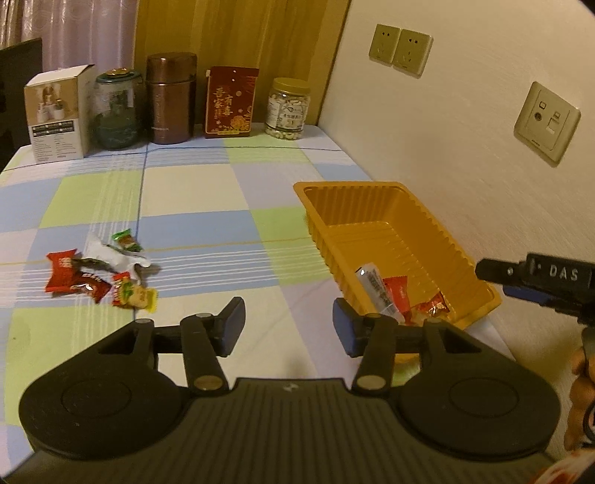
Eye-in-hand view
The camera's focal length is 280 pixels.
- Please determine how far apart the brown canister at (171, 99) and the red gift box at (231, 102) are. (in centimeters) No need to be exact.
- 13 cm
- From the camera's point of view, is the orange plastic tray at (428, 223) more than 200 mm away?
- Yes
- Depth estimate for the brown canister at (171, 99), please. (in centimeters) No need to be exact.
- 49 cm
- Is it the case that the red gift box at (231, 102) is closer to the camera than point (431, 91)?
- No
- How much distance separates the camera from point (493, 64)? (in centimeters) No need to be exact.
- 27 cm
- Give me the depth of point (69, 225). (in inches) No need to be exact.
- 13 in
